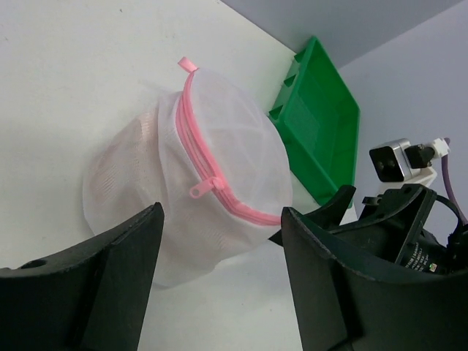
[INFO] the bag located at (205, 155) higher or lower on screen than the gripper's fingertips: higher
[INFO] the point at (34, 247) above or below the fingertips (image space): below
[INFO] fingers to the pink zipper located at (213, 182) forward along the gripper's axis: 4 centimeters
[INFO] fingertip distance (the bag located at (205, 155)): 6 centimeters
